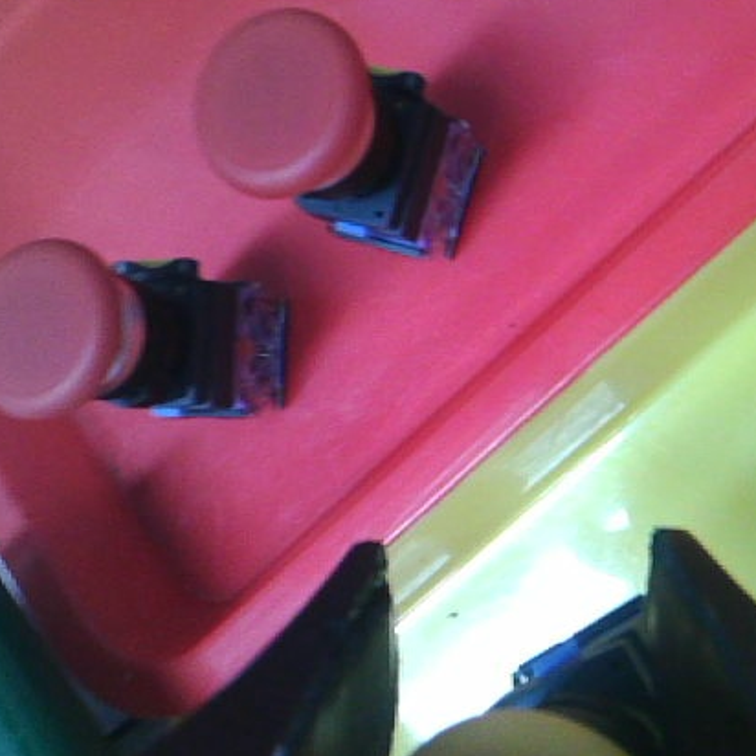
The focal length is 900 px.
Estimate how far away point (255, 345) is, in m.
0.24
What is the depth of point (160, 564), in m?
0.26
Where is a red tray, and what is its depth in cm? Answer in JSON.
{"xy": [648, 90], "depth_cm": 23.6}
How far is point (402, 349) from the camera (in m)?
0.25
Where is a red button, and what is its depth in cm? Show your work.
Position in the image: (285, 88)
Opposite edges: (285, 10), (285, 195)
Apparent size = 195 - 10 = 185 px
Physical size ≈ 3.7 cm
Distance = focal length * physical size / apparent size = 900 * 3.7 / 185 = 18.0 cm
